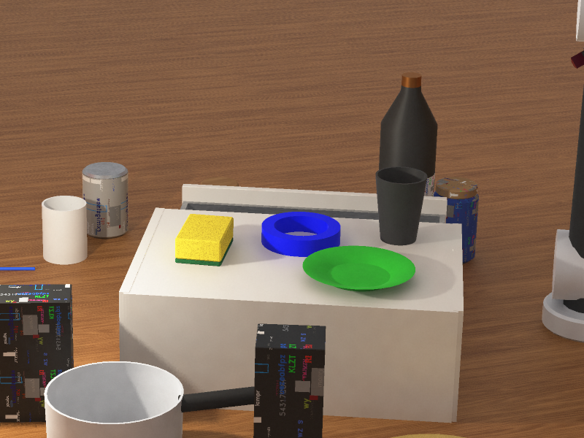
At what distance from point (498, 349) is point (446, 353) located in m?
0.267

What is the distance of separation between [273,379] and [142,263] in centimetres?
41.0

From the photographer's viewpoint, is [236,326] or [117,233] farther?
[117,233]

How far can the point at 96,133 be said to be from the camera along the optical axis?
337.1 centimetres

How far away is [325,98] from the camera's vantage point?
142.46 inches

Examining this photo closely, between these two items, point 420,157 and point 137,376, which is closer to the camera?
point 137,376

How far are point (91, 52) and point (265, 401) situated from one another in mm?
1994

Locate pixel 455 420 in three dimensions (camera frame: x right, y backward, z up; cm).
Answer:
(21.5, -230.0, -26.3)

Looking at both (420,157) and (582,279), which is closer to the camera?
(582,279)

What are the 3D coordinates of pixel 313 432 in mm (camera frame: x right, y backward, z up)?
(25, -2040, -248)

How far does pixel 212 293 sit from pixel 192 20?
1986 millimetres

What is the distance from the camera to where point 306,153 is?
10.792ft

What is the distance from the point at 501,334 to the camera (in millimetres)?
2558

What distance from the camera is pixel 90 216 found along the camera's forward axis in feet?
9.371

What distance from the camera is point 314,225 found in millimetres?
2478

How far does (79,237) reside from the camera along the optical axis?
2759 mm

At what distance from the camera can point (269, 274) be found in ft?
7.684
